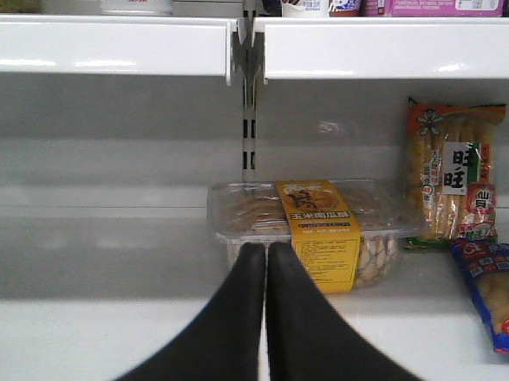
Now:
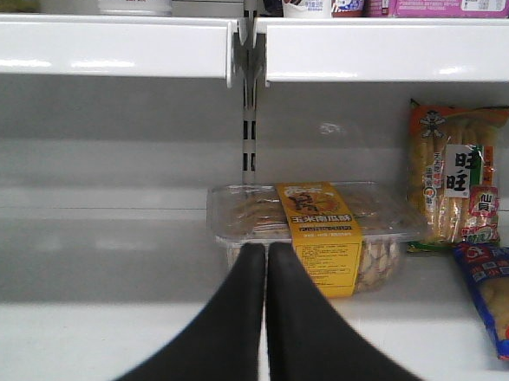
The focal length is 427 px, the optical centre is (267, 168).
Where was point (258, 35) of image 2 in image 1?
[257, 34]
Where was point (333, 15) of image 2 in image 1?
[330, 14]
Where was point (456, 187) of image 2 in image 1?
[454, 184]
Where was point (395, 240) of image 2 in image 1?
[393, 236]
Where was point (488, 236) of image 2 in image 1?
[485, 233]
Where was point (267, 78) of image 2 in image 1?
[265, 76]
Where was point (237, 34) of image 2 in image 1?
[236, 33]
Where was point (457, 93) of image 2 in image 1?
[454, 92]
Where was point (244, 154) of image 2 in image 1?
[244, 153]
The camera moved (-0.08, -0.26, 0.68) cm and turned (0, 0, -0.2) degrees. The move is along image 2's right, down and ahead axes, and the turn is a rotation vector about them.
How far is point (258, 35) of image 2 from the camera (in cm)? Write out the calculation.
Match in image 1: (257, 34)
Lens distortion: small
Without the rotation = (257, 34) rotated by (0, 0, 0.2) degrees = (257, 34)
Parallax in x = 257 − 258 = -1 px, too small to triangulate
Estimated depth ≈ 22.8 cm
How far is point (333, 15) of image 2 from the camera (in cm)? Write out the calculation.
Match in image 1: (330, 14)
Lens distortion: small
Without the rotation = (330, 14) rotated by (0, 0, 0.2) degrees = (331, 14)
Parallax in x = 331 − 333 = -2 px, too small to triangulate
Estimated depth ≈ 33.9 cm
